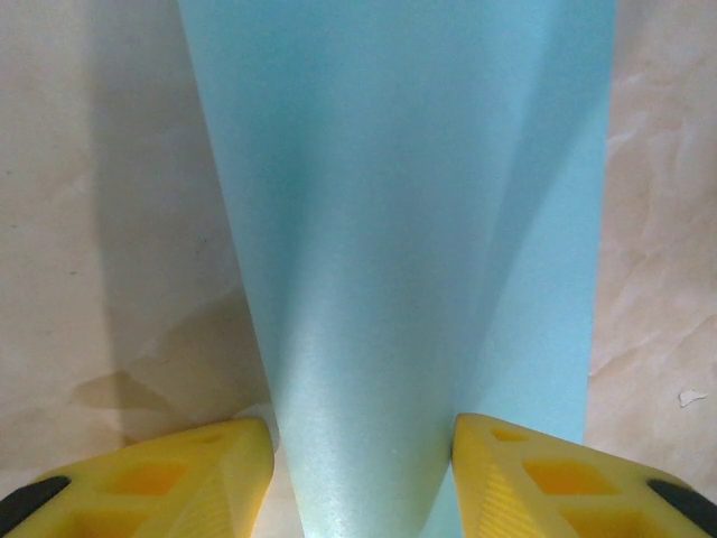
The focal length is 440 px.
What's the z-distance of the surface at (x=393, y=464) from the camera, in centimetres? ~10.2 cm
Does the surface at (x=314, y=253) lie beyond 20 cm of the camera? Nope
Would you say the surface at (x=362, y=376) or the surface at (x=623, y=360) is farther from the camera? The surface at (x=623, y=360)
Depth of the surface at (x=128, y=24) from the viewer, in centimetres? ~6.2 cm
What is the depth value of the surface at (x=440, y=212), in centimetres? ~8.9 cm
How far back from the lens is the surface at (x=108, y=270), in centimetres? ~7.1 cm
